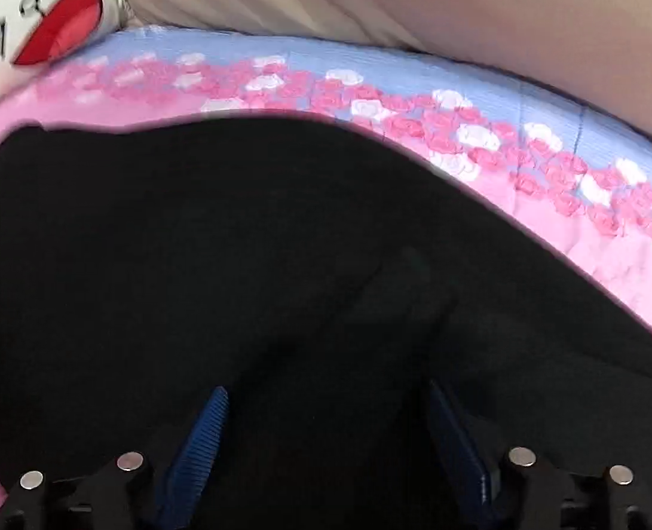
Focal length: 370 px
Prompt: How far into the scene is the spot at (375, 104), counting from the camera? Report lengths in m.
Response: 0.30

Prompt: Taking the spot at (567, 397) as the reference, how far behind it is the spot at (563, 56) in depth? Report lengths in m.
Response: 0.13

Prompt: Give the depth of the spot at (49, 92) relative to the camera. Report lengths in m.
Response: 0.41

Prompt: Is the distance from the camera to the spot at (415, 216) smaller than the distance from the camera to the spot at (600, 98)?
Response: Yes

